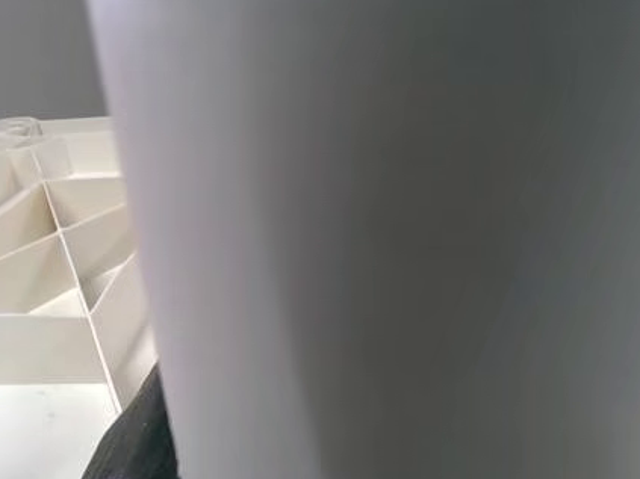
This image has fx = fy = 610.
Measured from the camera, the surface at (x=560, y=280) is 4.8 centimetres away.
The vector from the surface at (x=401, y=197) to the surface at (x=35, y=139) has a length of 44.7 centimetres.
The range from the camera to the surface at (x=401, y=197) is 4.6 centimetres.
The surface at (x=577, y=162) appears at a camera distance of 4.5 centimetres.
Of the surface at (x=35, y=139) and the surface at (x=227, y=207), the more remote from the camera is the surface at (x=35, y=139).
The range from the camera to the surface at (x=487, y=23) is 4.1 centimetres.
